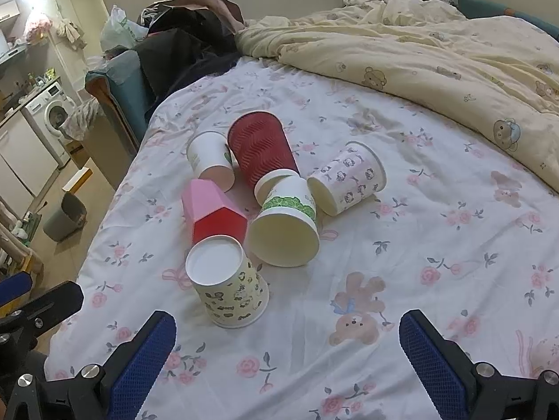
Question: Which side of the cream patterned cup @ x=227, y=284, left or right from the camera's view, is farther from the pink-print cup @ x=349, y=184 for a hand to reach in?
Answer: left

Question: If each object's y is its pixel distance from the top edge of the image, which is nearer zero, the cream patterned cup @ x=227, y=284 or the white cup @ x=210, y=155?
Answer: the white cup

Question: Suppose the picture is spun 180°: on which side of the dark red ribbed cup @ x=261, y=146 does the pink-print cup @ x=349, y=184 land, right or left?
Answer: left

